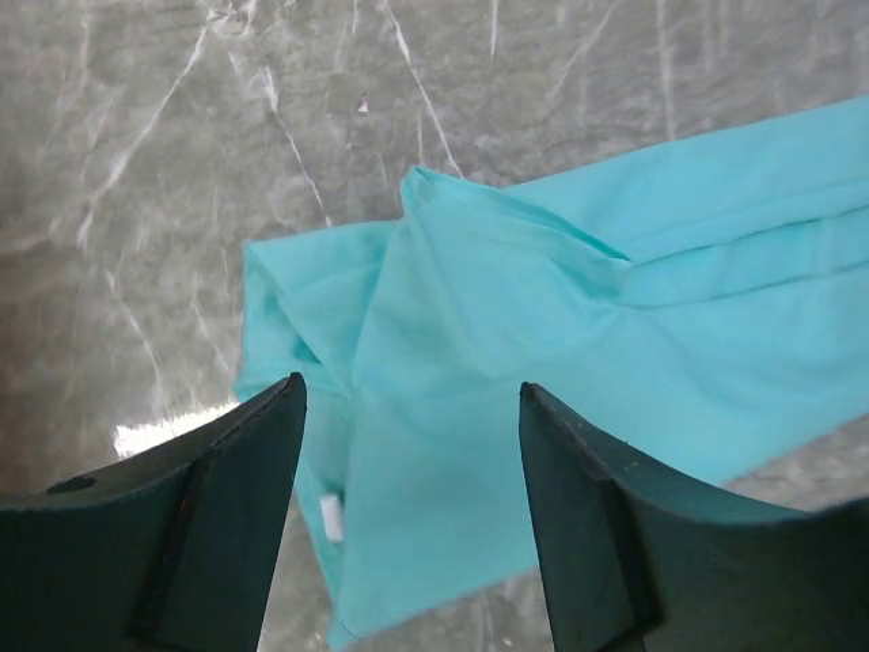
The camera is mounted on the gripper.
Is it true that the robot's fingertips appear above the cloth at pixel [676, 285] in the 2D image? No.
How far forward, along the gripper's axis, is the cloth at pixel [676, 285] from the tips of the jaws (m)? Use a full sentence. Looking down the gripper's axis, the fingertips are behind the cloth at pixel [676, 285] by 0.193 meters.
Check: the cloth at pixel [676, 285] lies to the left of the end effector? no
